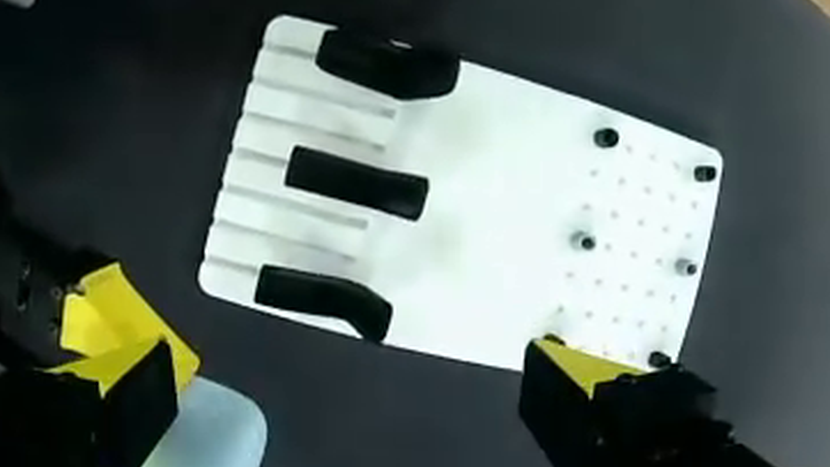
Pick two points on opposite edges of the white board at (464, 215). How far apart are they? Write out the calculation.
Real size ≈ 15.7 cm
Edges: (429, 352), (502, 73)
Size in pixels = √((502 − 429)² + (352 − 73)²) = 288 px
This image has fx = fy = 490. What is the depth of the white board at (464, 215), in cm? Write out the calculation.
Distance from the camera = focal length × real size / size in pixels = 490 × 15.7 / 288 = 26.7 cm
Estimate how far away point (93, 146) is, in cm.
26.0
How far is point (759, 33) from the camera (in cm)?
26.8
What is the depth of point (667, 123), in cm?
26.4
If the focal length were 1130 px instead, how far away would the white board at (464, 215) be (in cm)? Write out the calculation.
Distance from the camera = focal length × real size / size in pixels = 1130 × 15.7 / 288 = 61.6 cm
